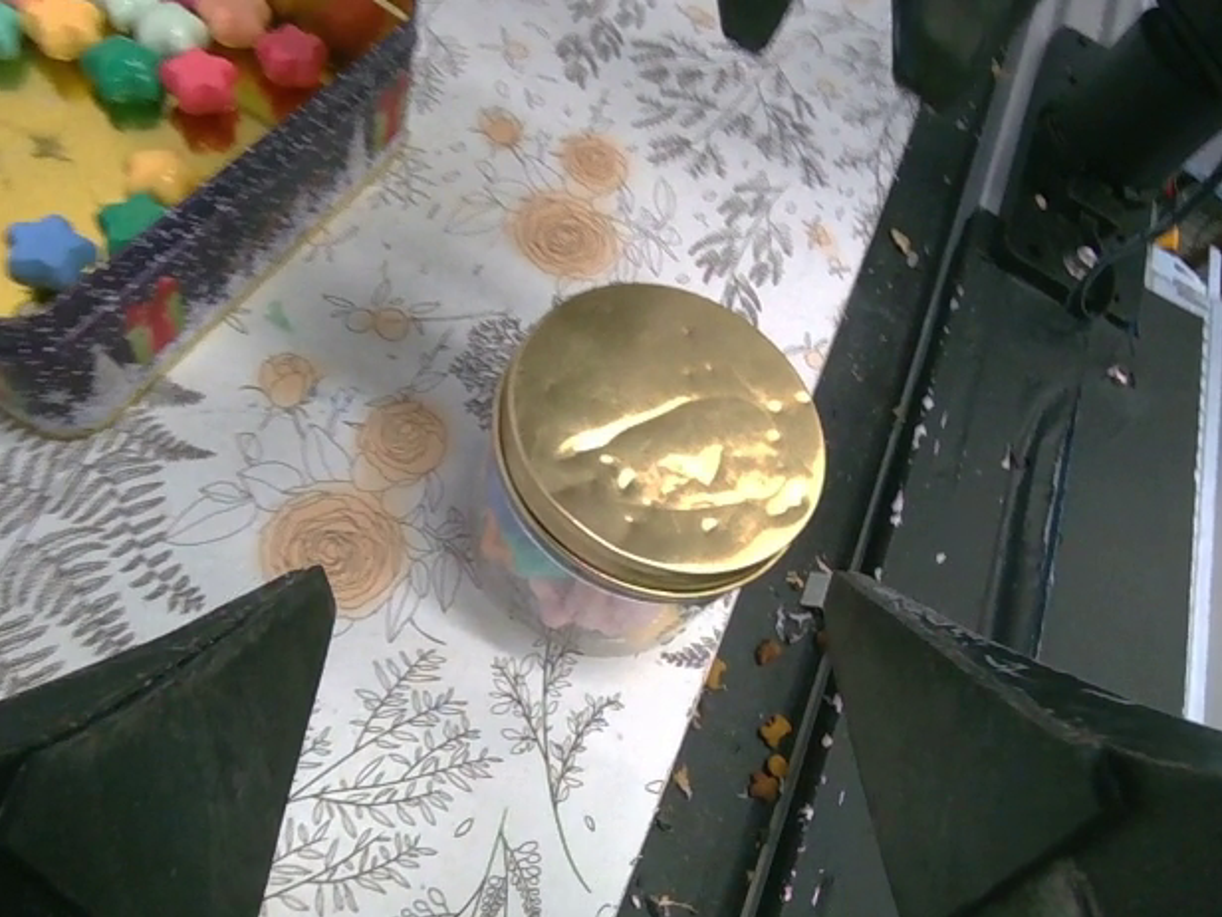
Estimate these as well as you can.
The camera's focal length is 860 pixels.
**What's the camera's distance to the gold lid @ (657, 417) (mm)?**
207 mm

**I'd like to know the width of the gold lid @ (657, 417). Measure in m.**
0.079 m

